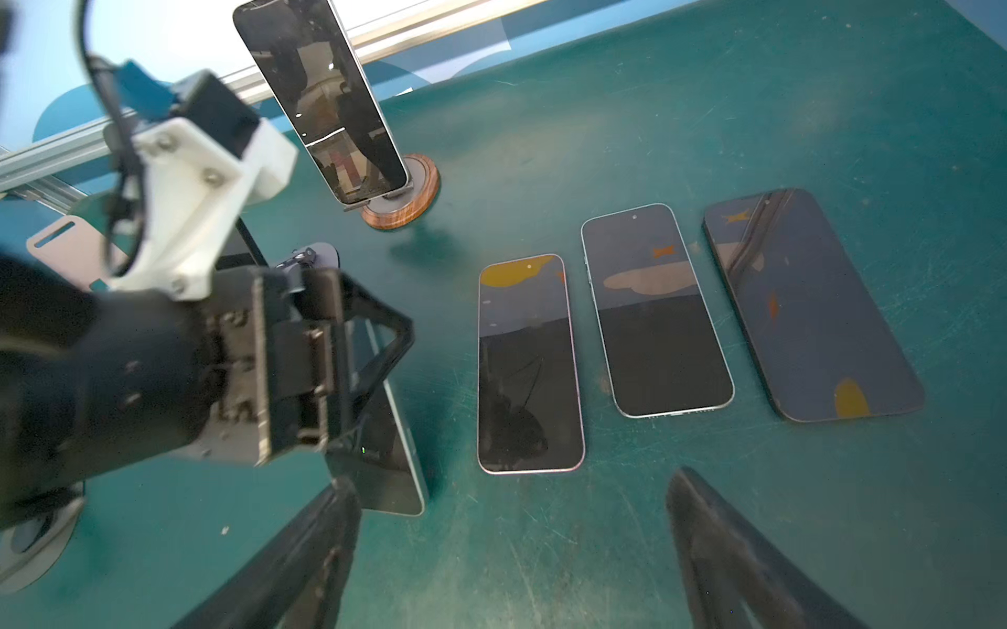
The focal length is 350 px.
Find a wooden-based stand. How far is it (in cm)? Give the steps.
Location: (403, 205)
Edges: (376, 229), (433, 162)
Apparent span = sqrt((433 - 376)**2 + (229 - 162)**2) = 88 px
Real span ~ 8.9 cm
Depth = focal length * real span / apparent span = 350 * 8.9 / 88 = 35.4 cm
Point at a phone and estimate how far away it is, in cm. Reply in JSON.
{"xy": [389, 463], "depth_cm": 21.5}
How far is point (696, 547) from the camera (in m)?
0.083
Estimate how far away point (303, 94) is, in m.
0.272
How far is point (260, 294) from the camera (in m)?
0.124
